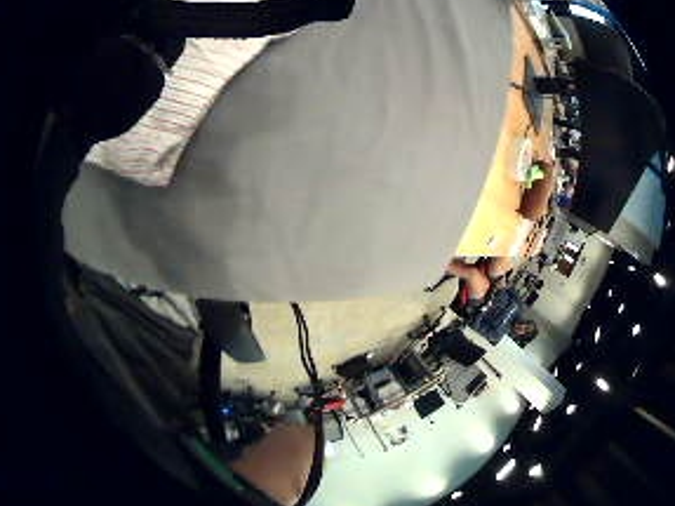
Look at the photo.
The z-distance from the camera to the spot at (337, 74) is 3 inches.
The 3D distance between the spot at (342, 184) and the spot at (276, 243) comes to 3 inches.
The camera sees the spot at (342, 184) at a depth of 5 inches.
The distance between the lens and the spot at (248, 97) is 3 inches.
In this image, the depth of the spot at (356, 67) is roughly 3 inches.
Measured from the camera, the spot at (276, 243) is 5 inches away.
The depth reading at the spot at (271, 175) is 4 inches.
